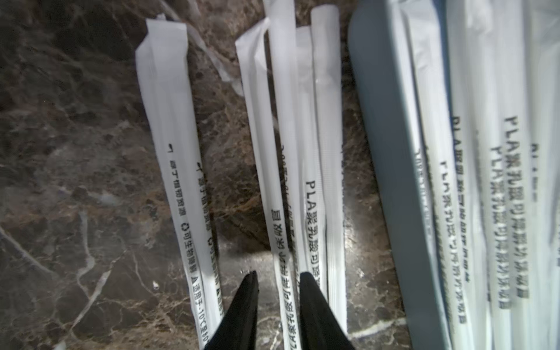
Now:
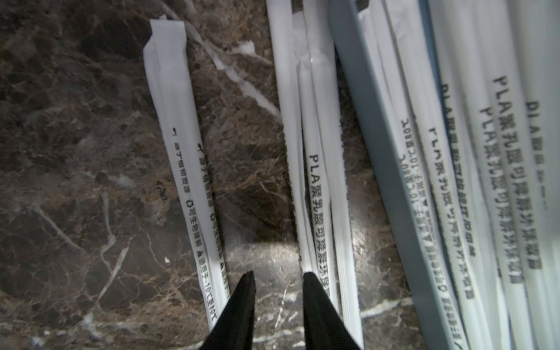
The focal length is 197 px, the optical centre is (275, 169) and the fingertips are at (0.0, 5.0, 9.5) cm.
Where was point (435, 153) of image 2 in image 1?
[444, 186]
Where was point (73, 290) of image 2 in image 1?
[42, 317]
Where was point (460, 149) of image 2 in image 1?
[465, 181]
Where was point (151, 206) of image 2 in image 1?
[139, 227]
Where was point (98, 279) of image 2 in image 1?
[73, 305]
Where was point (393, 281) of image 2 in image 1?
[389, 303]
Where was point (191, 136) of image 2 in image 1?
[189, 153]
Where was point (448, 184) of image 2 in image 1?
[453, 216]
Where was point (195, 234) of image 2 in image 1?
[189, 260]
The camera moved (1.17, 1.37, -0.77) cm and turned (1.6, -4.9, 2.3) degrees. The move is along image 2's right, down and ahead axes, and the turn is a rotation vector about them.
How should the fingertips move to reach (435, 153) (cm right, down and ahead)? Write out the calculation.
In image 1: (444, 186)
Lens distortion: small
Without the rotation = (444, 186) rotated by (-1.6, 4.9, -2.3) degrees = (477, 185)
Disparity in x = 477 − 435 = 42 px
Pixels from centre = 477 − 275 = 202 px
Depth = (focal length × move right − pixels from centre × move ahead) / disparity = (197 × 1.17 − 202 × (-0.77)) / 42 = (230.49 − (-155.54)) / 42 = 386.03 / 42 = 9.2 cm
Right of the camera = (x − centre x) × depth / focal length = (435 − 275) × 9.2 / 197 = 7.5 cm
Down from the camera = (y − centre y) × depth / focal length = (153 − 169) × 9.2 / 197 = -0.7 cm
From the fingertips = (right, down, depth) − fingertips = (7.5, -0.7, 9.2) − (0.0, 5.0, 9.5) = (7.5, -5.7, -0.3) cm
Is that point where the fingertips would close? no
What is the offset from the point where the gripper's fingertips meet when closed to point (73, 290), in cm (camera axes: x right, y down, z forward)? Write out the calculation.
In image 1: (42, 317)
Lens distortion: small
Without the rotation = (42, 317) rotated by (-1.6, 4.9, -2.3) degrees = (80, 320)
Disparity in y = 320 − 290 = 30 px
Pixels from centre = 320 − 169 = 151 px
Depth = (focal length × move down − pixels from centre × move ahead) / disparity = (197 × 1.37 − 151 × (-0.77)) / 30 = (269.89 − (-116.27)) / 30 = 386.16 / 30 = 12.9 cm
Right of the camera ≈ -13.2 cm
Down from the camera ≈ 7.5 cm
From the fingertips = (right, down, depth) − fingertips = (-13.2, 7.5, 12.9) − (0.0, 5.0, 9.5) = (-13.2, 2.5, 3.4) cm
Is that point where the fingertips would close? no
